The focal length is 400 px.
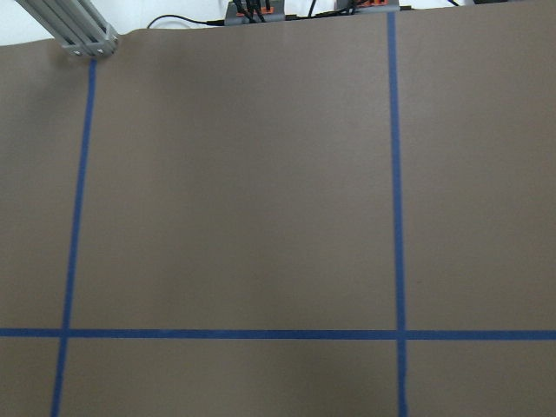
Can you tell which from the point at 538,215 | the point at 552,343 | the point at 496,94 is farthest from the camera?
the point at 496,94

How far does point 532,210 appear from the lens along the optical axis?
44.6cm

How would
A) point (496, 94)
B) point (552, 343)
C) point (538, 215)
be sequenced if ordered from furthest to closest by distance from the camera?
point (496, 94) > point (538, 215) > point (552, 343)

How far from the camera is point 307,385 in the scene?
448 mm

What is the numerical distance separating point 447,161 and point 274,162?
20.7 centimetres

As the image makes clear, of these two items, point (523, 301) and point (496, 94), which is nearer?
point (523, 301)

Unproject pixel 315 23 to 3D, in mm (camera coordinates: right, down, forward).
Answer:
(50, -246, 536)

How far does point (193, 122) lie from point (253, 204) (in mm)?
141

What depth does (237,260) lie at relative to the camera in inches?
19.28

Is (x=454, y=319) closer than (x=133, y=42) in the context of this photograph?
Yes

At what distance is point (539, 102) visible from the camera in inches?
18.43

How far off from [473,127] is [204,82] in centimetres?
34.7

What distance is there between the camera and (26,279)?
20.89 inches

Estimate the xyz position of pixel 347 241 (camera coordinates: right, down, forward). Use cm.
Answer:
(8.1, 4.0, 47.3)

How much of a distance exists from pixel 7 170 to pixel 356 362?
1.767 feet

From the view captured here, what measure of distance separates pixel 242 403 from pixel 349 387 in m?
0.12

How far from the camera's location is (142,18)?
710mm

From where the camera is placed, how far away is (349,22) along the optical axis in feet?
1.73

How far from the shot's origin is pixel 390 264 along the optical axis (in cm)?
46.0

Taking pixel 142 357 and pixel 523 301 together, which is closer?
pixel 523 301

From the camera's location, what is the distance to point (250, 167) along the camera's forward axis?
0.51 metres

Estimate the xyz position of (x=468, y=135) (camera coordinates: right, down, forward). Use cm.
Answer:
(22.5, -8.4, 47.4)

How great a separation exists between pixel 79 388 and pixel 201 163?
31.6cm
